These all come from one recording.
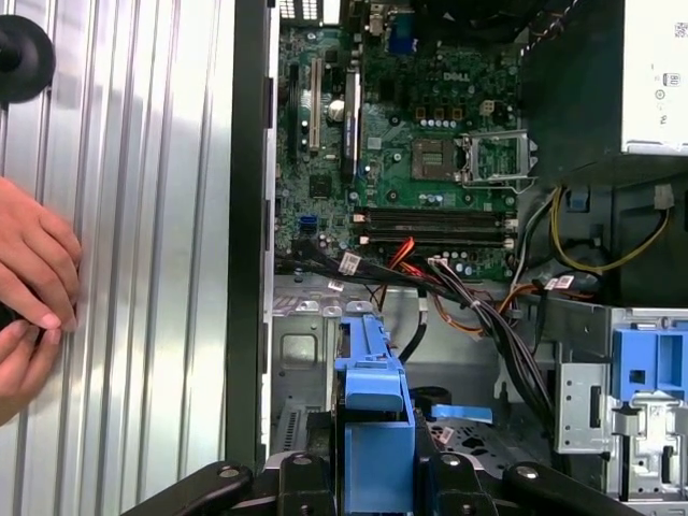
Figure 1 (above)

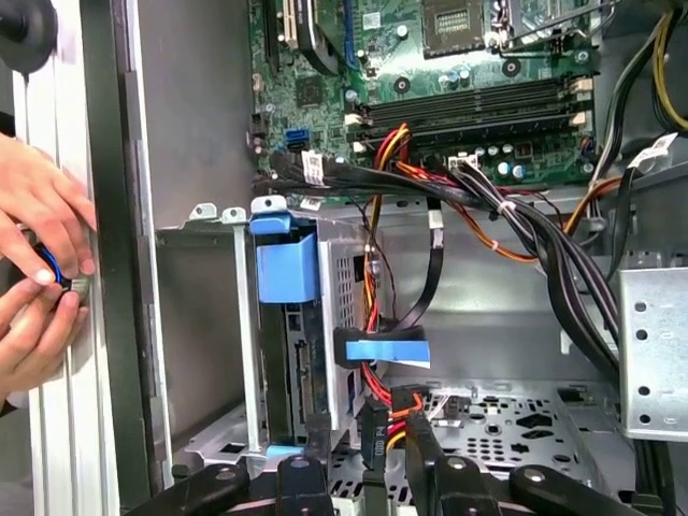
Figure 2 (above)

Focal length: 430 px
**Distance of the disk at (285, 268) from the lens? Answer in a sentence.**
The camera depth at the disk at (285, 268) is 18.9 cm.

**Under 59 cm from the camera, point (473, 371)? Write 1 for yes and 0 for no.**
1

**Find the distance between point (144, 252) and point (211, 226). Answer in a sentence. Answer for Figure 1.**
The Euclidean distance from point (144, 252) to point (211, 226) measures 7.1 cm.

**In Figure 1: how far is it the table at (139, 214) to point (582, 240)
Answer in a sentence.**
The 3D distance between the table at (139, 214) and point (582, 240) comes to 45.1 cm.

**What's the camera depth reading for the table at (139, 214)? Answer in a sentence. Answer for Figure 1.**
The table at (139, 214) appears at a camera distance of 42.3 cm.

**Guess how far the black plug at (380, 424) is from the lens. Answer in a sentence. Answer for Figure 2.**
The black plug at (380, 424) lies at roughly 15.6 cm from the camera.

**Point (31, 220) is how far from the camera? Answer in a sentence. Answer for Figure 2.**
The camera depth at point (31, 220) is 37.5 cm.

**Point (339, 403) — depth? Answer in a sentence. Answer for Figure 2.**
As far as I can tell, point (339, 403) is 20.0 cm from the camera.

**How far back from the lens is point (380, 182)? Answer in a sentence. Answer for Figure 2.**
The camera sees point (380, 182) at a depth of 24.6 cm.

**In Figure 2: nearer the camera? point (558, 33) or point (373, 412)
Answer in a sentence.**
Comparing how far point (558, 33) and point (373, 412) are from the camera, the nearer is point (373, 412).

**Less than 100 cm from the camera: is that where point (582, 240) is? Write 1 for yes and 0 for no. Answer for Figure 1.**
1

